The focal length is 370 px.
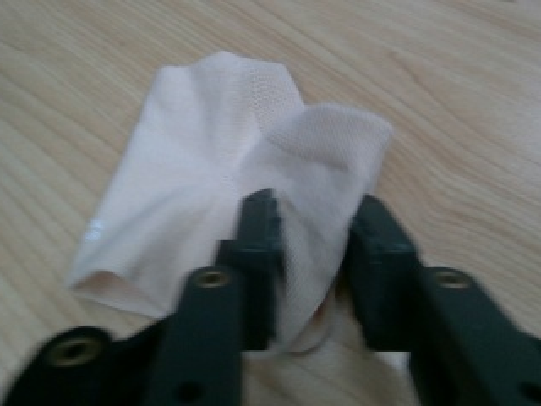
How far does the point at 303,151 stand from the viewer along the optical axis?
0.098 meters

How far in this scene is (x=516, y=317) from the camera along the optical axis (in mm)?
98

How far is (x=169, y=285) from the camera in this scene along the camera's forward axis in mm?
89

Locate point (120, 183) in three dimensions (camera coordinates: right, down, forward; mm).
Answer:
(-40, -5, 99)

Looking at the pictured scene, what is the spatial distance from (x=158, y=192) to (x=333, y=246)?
0.156 feet

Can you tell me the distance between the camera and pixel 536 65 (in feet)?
0.446

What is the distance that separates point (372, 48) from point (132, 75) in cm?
9.9

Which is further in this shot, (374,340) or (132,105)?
(132,105)

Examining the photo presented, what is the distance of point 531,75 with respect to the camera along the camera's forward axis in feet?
0.440

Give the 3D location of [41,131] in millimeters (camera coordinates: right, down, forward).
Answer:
(-88, -28, 143)

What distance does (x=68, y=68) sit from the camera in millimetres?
157

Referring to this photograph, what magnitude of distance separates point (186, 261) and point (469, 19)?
0.150 metres

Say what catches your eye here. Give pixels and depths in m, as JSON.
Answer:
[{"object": "crumpled sock", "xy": [210, 195], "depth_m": 0.097}]

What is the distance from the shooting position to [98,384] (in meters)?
0.052

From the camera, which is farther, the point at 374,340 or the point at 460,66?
the point at 460,66

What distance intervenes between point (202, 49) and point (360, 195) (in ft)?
0.344

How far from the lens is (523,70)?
13.5 centimetres
